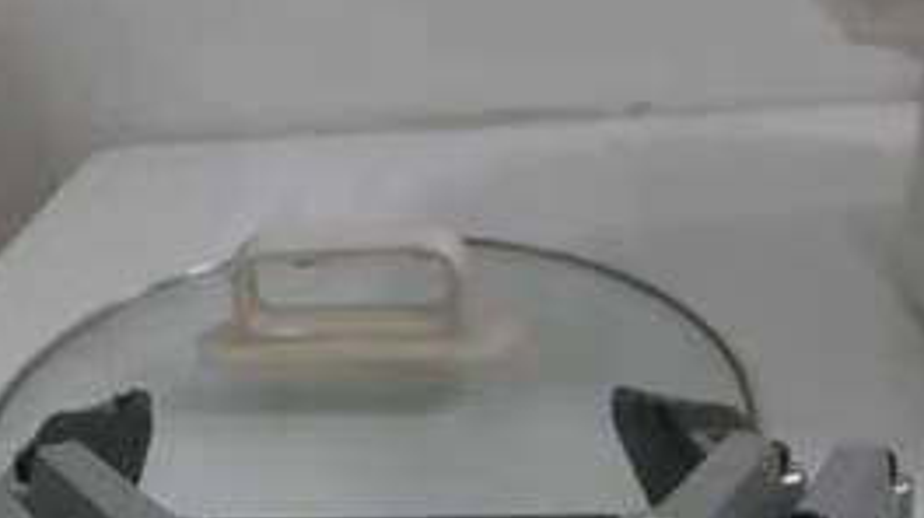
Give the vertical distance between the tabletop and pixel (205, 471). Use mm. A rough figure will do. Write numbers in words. zero millimetres
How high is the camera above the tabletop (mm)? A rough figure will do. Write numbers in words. two hundred thirty-four millimetres
